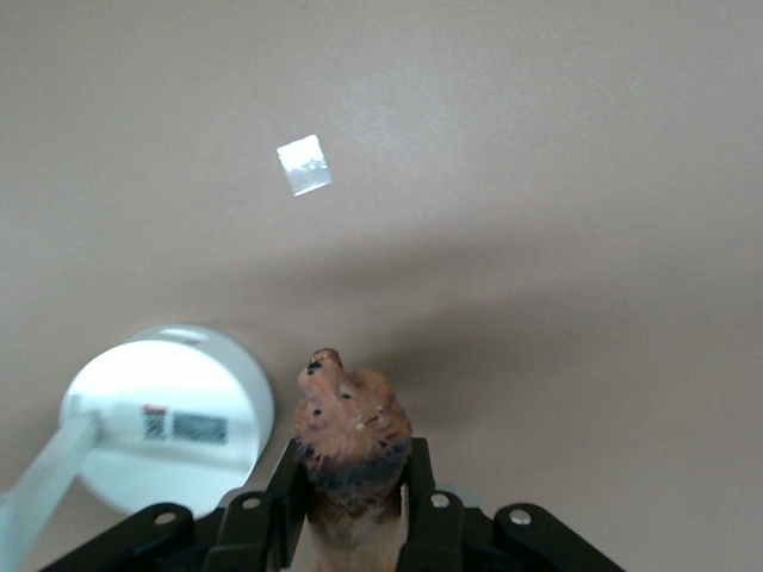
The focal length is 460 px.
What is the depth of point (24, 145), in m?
0.274
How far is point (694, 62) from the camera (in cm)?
26.4
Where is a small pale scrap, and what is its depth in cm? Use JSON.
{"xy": [303, 160], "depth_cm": 27.5}
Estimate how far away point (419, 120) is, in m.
0.271
